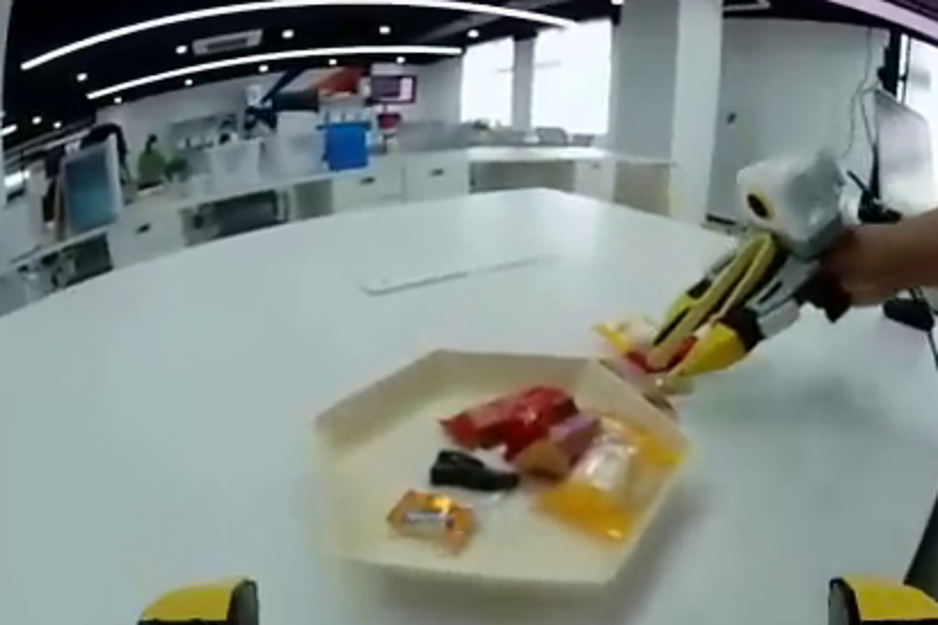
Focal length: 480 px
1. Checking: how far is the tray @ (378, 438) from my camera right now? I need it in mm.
Roughly 301 millimeters from the viewpoint.
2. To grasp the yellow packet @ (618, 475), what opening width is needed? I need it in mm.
Probably around 44 millimeters.
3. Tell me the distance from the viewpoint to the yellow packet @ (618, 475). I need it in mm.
247 millimeters or so.
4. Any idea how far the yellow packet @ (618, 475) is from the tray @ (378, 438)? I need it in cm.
Looks like 16 centimeters.
